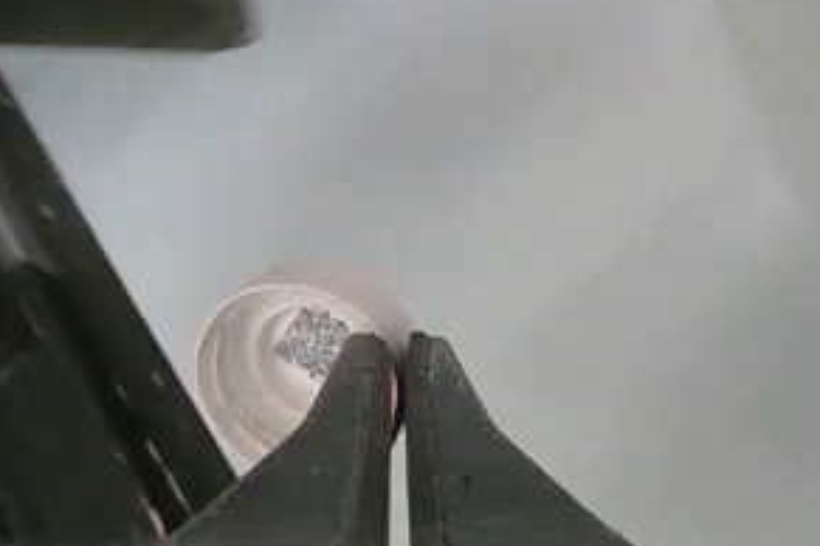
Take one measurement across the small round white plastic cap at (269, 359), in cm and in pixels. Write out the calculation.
Actual size: about 3.1 cm
Edges: (202, 409), (375, 283)
Size in pixels = sqrt((375 - 202)^2 + (409 - 283)^2) = 214 px
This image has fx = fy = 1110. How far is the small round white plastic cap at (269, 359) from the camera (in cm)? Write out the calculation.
Depth = focal length * actual size / size in pixels = 1110 * 3.1 / 214 = 16.1 cm
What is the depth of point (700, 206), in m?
0.366
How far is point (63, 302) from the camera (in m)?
0.473
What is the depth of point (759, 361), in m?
0.338
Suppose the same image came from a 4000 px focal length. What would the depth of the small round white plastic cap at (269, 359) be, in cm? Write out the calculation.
Depth = focal length * actual size / size in pixels = 4000 * 3.1 / 214 = 57.9 cm
